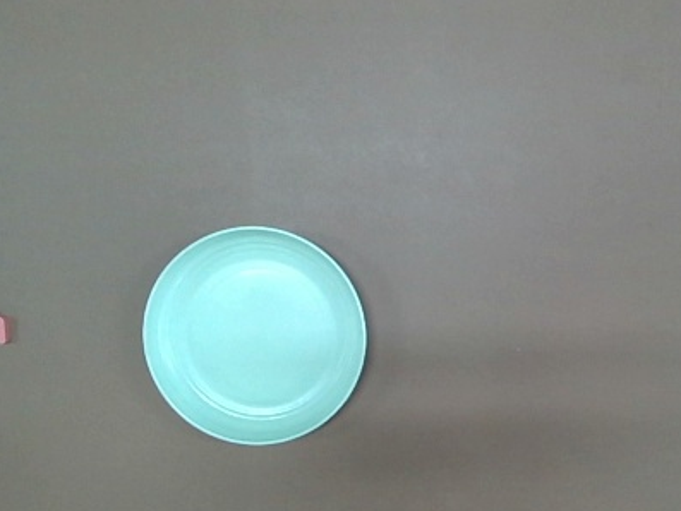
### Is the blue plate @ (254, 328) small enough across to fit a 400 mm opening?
yes

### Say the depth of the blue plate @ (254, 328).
about 0.615 m

